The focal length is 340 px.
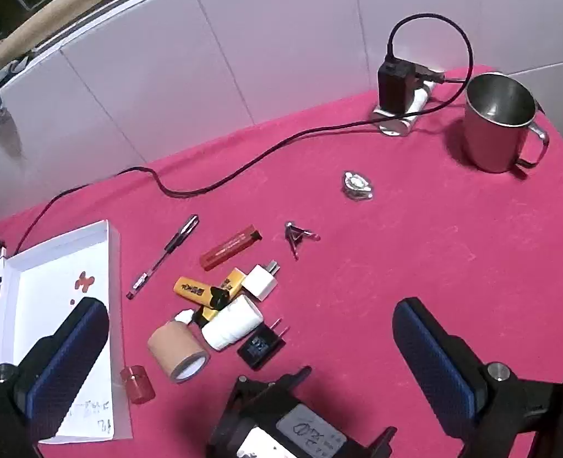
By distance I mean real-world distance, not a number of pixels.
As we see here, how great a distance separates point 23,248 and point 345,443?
0.633 meters

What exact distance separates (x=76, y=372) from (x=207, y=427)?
0.291 metres

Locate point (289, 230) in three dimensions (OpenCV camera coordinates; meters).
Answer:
(0.009, 0.002, 0.388)

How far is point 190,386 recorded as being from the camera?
343mm

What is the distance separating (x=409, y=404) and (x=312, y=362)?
0.111 meters

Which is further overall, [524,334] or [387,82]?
[387,82]

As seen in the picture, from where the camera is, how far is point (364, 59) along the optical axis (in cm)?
43.9

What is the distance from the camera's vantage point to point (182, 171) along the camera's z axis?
500 millimetres

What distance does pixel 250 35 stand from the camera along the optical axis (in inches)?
15.18

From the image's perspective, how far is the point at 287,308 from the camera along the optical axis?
365 mm

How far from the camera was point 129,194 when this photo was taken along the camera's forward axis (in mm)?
507

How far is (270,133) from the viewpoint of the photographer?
49.2 centimetres

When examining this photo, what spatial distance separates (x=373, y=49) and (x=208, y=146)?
294mm

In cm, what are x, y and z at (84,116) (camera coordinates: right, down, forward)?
(-29.6, -16.7, 42.9)

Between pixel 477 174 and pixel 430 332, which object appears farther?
pixel 477 174

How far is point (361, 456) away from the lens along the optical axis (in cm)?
17.0

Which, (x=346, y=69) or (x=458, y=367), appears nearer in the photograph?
(x=458, y=367)

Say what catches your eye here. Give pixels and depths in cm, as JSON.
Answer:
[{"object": "white tray", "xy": [61, 285], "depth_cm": 44.9}, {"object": "red cap", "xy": [138, 384], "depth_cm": 34.2}]
